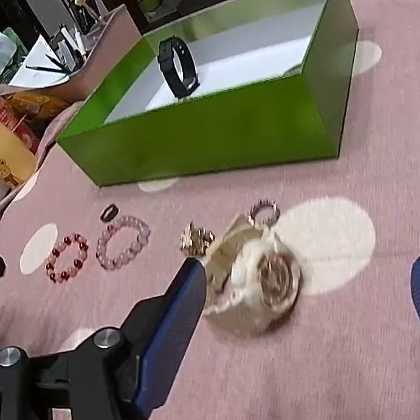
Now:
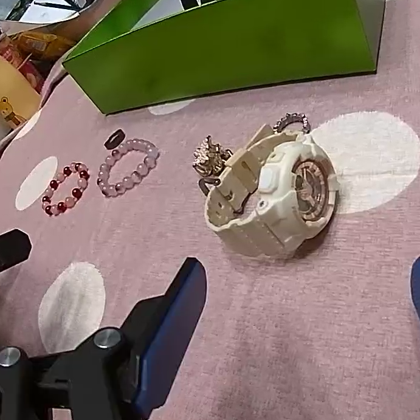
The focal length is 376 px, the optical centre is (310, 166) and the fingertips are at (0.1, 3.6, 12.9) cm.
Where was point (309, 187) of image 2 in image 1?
[274, 276]
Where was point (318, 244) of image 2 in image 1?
[285, 320]
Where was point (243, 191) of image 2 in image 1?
[222, 274]
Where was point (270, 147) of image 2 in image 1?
[242, 239]
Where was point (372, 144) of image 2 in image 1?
[333, 231]
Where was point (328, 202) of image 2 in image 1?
[292, 287]
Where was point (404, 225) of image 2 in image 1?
[357, 304]
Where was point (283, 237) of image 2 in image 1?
[254, 319]
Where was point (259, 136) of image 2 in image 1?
[234, 225]
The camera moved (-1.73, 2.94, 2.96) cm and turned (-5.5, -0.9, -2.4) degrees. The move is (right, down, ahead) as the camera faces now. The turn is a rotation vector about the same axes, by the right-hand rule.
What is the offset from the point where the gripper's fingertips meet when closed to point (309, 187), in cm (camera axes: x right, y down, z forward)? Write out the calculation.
Same point in image 1: (274, 276)
Lens distortion: too large to triangulate
Estimated depth ~ 16.2 cm
Right of the camera = (x - centre x) * depth / focal length = (309 - 310) * 16.2 / 376 = 0.0 cm
Down from the camera = (y - centre y) * depth / focal length = (187 - 166) * 16.2 / 376 = 0.9 cm
Offset = (right, down, depth) - fingertips = (0.0, 0.9, 16.2) - (0.1, 3.6, 12.9) = (-0.1, -2.7, 3.3) cm
Is that point where the fingertips would close? no
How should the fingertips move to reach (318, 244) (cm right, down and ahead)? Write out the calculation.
Same point in image 1: (285, 320)
Lens distortion: too large to triangulate
Estimated depth ~ 17.2 cm
Right of the camera = (x - centre x) * depth / focal length = (318 - 310) * 17.2 / 376 = 0.4 cm
Down from the camera = (y - centre y) * depth / focal length = (244 - 166) * 17.2 / 376 = 3.6 cm
Offset = (right, down, depth) - fingertips = (0.4, 3.6, 17.2) - (0.1, 3.6, 12.9) = (0.3, 0.0, 4.3) cm
Is that point where the fingertips would close? no
